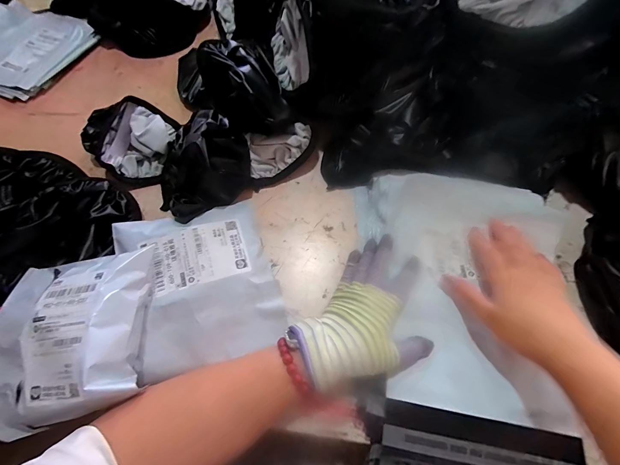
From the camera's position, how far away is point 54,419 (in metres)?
0.300

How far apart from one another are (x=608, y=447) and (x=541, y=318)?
0.102 m

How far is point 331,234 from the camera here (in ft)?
1.394

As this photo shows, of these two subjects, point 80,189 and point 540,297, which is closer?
point 540,297

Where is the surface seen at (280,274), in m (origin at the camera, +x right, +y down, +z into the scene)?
(-0.040, 0.057, 0.396)

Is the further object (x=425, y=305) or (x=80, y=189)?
(x=80, y=189)

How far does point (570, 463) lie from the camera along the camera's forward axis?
0.295 metres

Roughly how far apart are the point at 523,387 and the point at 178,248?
1.405 feet

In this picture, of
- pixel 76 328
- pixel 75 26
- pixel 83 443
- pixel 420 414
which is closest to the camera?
pixel 83 443

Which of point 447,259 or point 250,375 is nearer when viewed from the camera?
point 250,375

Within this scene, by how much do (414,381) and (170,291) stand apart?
29.7 centimetres

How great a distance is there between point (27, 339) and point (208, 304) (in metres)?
0.176

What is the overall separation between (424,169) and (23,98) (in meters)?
0.719

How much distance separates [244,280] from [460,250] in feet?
0.924

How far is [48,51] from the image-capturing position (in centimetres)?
59.2

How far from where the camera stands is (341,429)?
0.321 m

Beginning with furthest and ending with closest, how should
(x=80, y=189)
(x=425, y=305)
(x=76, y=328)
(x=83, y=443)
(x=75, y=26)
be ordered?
(x=75, y=26) → (x=80, y=189) → (x=425, y=305) → (x=76, y=328) → (x=83, y=443)

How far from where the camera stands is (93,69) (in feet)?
1.963

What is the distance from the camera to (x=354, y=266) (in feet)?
1.255

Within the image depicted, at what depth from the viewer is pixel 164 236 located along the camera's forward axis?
36.7cm

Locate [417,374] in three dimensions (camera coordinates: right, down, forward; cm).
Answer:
(12.1, 16.1, 33.1)

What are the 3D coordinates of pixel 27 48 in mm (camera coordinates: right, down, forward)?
(-576, -376, 596)

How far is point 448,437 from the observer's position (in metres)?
0.310
